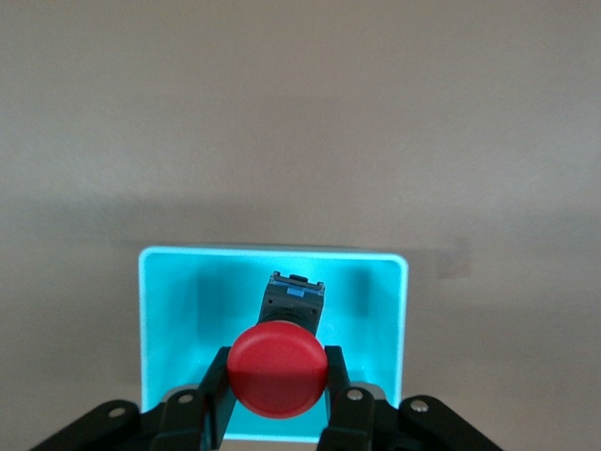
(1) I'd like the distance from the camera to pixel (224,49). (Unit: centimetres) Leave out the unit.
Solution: 24.8
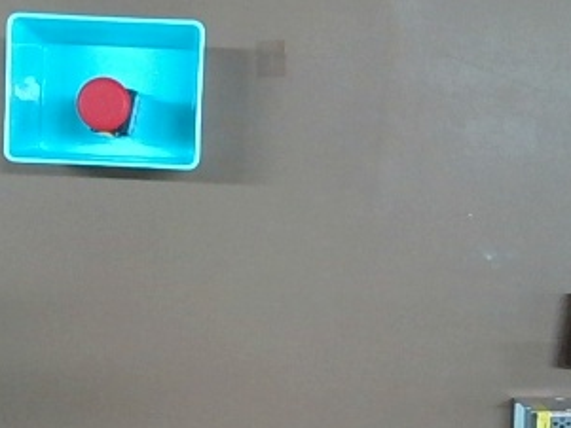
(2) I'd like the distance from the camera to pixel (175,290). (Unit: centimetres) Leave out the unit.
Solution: 61.0
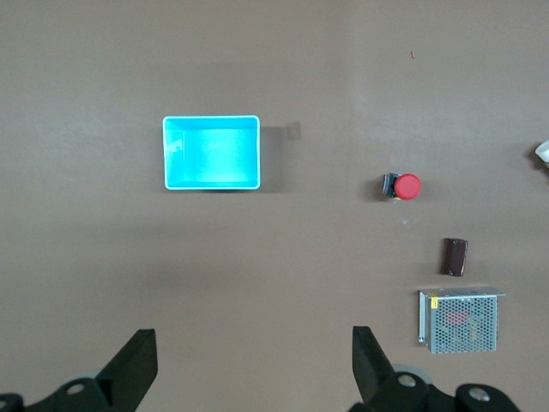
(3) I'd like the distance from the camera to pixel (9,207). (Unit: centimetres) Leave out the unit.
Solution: 57.9
